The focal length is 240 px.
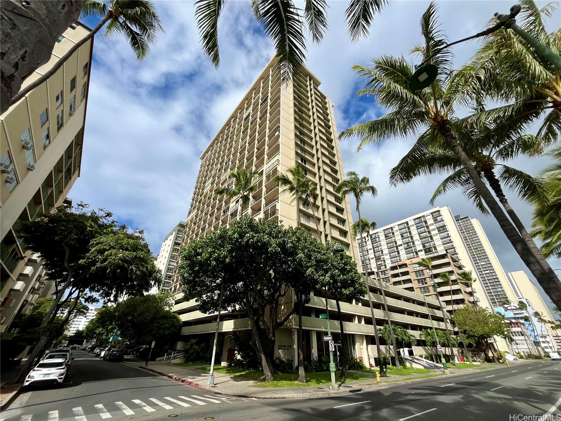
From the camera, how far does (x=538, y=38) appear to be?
772 cm

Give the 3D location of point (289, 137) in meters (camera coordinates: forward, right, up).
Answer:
(37.22, 1.42, 11.22)

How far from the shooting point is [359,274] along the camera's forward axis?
787 inches

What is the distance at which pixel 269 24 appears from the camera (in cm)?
584

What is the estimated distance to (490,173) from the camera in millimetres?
9836

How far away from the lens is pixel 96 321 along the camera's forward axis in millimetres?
38844

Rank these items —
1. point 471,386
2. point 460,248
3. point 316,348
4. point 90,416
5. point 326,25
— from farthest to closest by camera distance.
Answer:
point 460,248 > point 316,348 > point 471,386 > point 90,416 > point 326,25

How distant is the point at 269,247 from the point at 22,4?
606 inches

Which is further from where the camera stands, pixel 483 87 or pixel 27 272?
pixel 27 272

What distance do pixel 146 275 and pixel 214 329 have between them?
14.5 m

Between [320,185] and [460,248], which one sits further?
[460,248]

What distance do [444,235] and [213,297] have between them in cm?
7646

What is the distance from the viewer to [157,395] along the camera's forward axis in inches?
487

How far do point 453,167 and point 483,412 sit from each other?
10.3m

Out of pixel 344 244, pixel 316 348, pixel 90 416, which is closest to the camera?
pixel 90 416

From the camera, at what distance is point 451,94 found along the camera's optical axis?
1012 cm

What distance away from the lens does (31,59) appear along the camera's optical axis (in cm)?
254

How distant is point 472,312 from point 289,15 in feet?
184

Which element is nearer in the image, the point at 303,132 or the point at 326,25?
the point at 326,25

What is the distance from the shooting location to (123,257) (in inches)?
712

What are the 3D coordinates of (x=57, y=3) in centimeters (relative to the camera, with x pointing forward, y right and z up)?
(263, -241, 223)

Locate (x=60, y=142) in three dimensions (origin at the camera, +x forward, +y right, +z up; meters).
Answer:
(22.44, -20.25, 6.21)

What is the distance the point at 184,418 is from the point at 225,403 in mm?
3392
